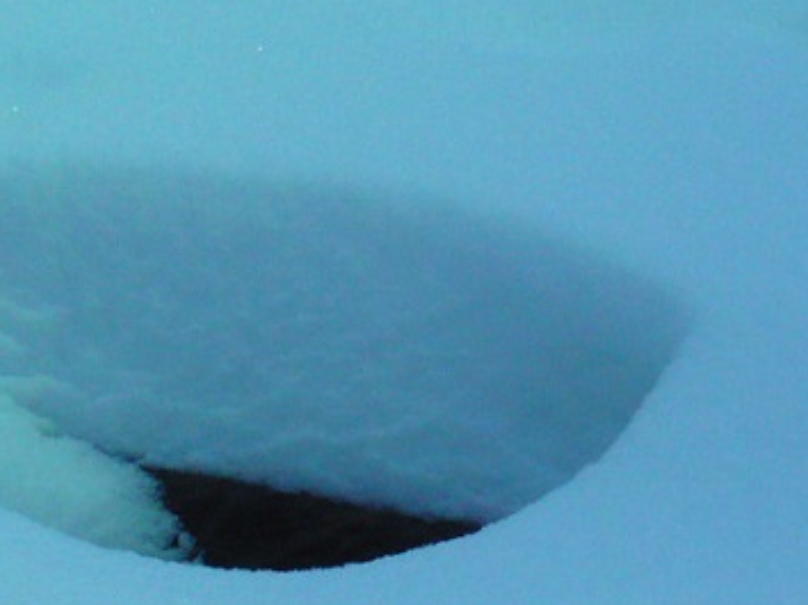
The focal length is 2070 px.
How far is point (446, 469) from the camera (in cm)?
185.2
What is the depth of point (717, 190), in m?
1.766
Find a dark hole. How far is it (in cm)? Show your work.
Position in the image: (288, 526)
Edge pixels: (167, 507), (480, 528)
Apparent span = sqrt((480 - 167)**2 + (528 - 507)**2) = 314 px
Real span ~ 29.0 cm
Distance = focal length * real span / apparent span = 2070 * 29.0 / 314 = 191.2 cm
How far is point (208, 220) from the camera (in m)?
1.829
